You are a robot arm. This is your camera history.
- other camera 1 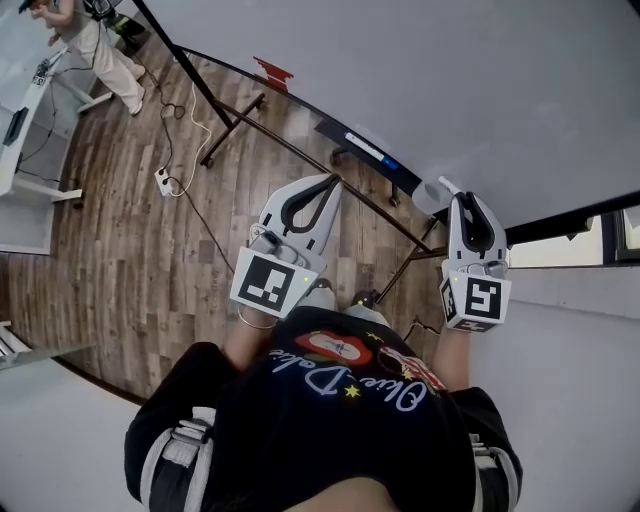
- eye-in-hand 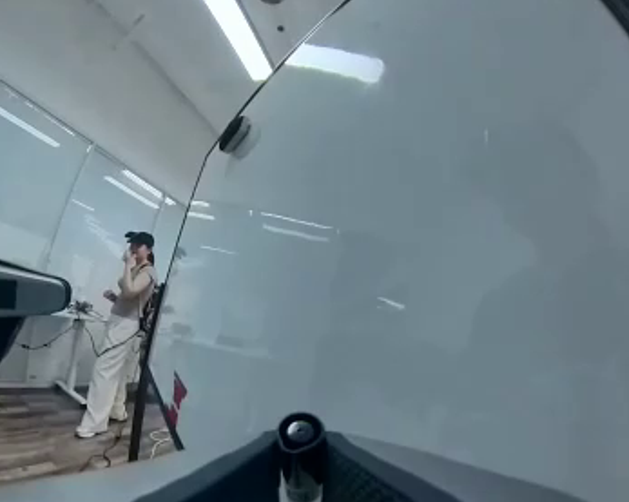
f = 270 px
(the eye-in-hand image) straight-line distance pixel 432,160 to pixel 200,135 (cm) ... 393.1
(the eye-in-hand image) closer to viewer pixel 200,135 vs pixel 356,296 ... pixel 356,296
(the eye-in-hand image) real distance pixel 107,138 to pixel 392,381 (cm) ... 329.9
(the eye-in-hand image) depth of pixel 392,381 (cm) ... 15.1
